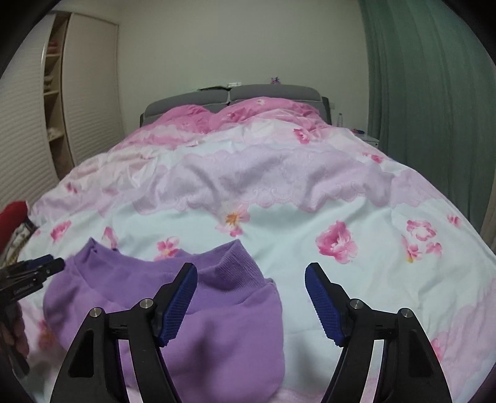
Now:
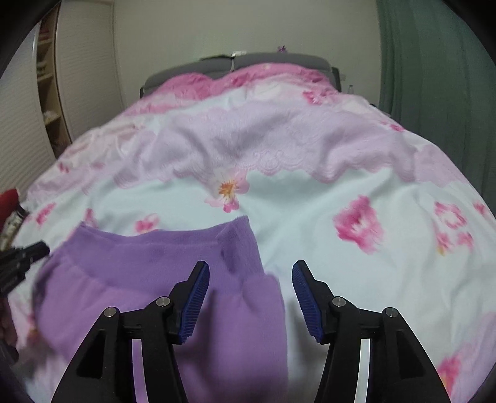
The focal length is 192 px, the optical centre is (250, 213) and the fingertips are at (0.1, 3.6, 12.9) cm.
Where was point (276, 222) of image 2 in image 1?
[271, 244]
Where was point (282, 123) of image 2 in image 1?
[276, 165]
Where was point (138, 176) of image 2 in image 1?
[155, 205]
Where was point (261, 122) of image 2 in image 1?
[259, 164]
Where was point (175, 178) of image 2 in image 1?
[189, 208]
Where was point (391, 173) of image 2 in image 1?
[364, 200]
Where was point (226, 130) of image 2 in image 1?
[231, 171]
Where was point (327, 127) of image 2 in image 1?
[311, 167]
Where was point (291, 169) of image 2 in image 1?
[283, 202]
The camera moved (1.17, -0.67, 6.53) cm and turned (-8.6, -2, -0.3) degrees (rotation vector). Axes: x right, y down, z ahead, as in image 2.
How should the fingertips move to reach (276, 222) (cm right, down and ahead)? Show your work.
Same point in image 1: (271, 244)
Lens distortion: small
With the camera's turn undone = (271, 244) rotated by (8.6, 2, 0.3) degrees = (277, 215)
Disparity in y = 215 - 222 = -7 px, too small to triangulate
Depth ≈ 21.5 cm
Right of the camera = (x - centre x) * depth / focal length = (276 - 250) * 21.5 / 192 = 2.9 cm
Down from the camera = (y - centre y) * depth / focal length = (222 - 213) * 21.5 / 192 = 1.0 cm
Offset = (right, down, depth) - fingertips = (2.9, 1.0, 21.5) - (0.1, 3.6, 12.9) = (2.8, -2.6, 8.6) cm
Between the fingers? no
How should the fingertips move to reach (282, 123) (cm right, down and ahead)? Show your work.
Same point in image 1: (276, 165)
Lens distortion: too large to triangulate
Depth ≈ 24.1 cm
Right of the camera ≈ 4.5 cm
Down from the camera ≈ -12.4 cm
Offset = (right, down, depth) - fingertips = (4.5, -12.4, 24.1) - (0.1, 3.6, 12.9) = (4.4, -16.0, 11.2) cm
Between the fingers? no
